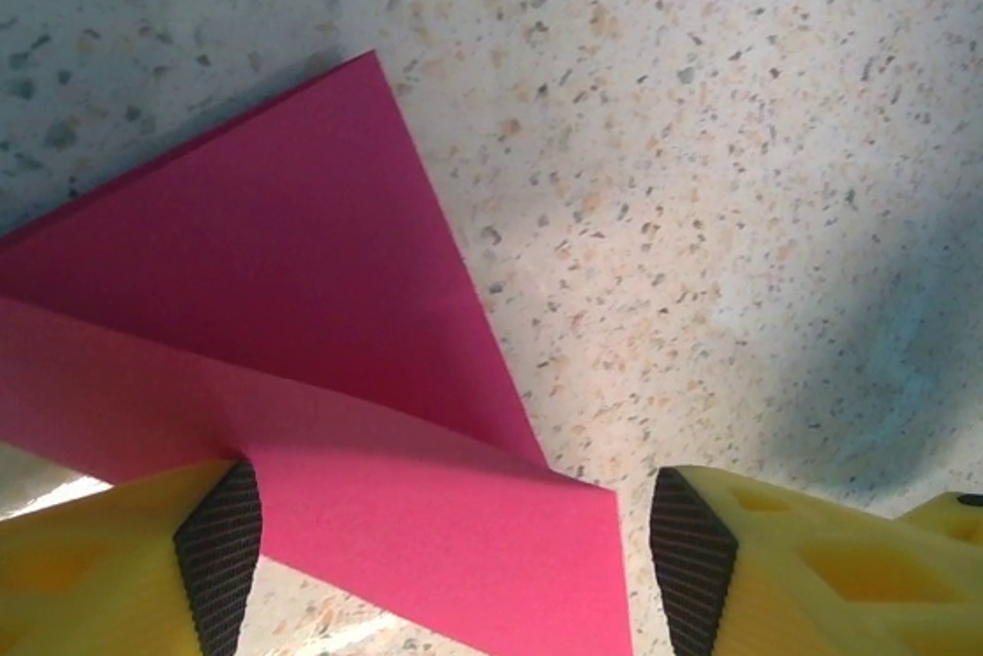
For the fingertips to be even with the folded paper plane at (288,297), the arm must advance 1.9 cm.
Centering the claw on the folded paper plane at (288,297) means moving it 2.5 cm left and 1.9 cm up.
